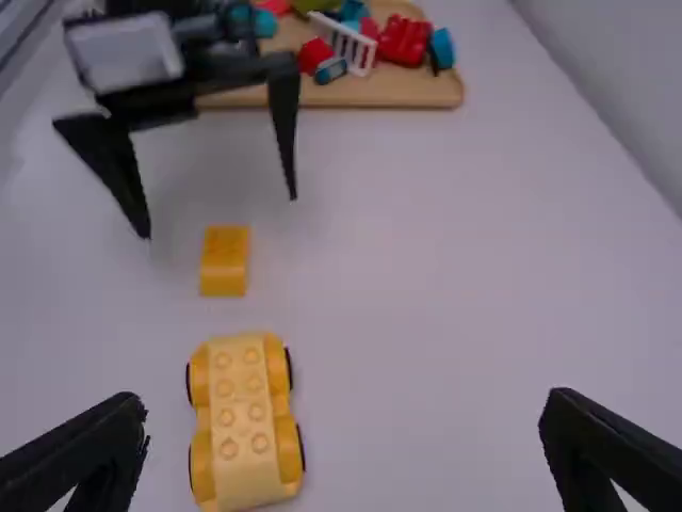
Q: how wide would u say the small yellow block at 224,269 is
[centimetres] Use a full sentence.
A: The small yellow block at 224,269 is approximately 3 cm in width.
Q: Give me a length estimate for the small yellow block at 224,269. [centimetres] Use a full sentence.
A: The object referred to as the small yellow block at 224,269 is roughly 5 cm long.
